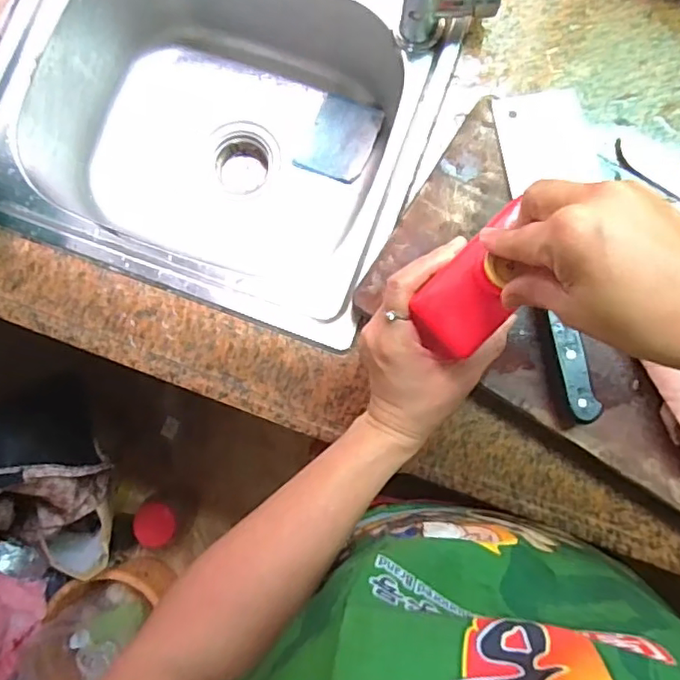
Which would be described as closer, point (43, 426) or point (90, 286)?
point (90, 286)

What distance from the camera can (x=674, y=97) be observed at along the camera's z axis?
22.42 inches

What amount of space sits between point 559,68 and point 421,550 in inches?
19.08

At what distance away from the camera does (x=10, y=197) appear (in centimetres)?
57.6

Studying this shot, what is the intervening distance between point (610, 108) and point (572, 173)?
97mm

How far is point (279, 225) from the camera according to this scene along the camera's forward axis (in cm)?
78.3

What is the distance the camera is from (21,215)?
574mm

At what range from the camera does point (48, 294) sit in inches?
22.01

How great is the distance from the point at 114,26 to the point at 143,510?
2.983ft

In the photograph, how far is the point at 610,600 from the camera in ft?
1.161

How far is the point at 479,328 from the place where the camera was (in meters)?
0.378

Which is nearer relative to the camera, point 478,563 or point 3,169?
point 478,563

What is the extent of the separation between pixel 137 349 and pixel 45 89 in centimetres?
32.4

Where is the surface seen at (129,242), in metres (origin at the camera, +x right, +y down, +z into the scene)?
(-0.214, -0.099, 0.582)

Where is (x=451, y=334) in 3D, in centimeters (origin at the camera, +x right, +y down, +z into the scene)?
(7.2, -0.4, 38.1)

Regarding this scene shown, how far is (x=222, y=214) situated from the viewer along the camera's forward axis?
771mm

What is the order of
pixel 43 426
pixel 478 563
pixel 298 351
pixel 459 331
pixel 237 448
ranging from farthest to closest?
pixel 237 448 → pixel 43 426 → pixel 298 351 → pixel 459 331 → pixel 478 563

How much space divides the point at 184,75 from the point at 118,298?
1.199 feet

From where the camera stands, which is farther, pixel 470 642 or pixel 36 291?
pixel 36 291

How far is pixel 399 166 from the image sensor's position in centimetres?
57.6

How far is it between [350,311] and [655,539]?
13.37 inches

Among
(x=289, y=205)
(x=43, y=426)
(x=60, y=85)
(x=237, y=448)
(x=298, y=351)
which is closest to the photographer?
(x=298, y=351)

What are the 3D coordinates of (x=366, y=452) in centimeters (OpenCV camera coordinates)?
(1.8, 7.8, 41.5)
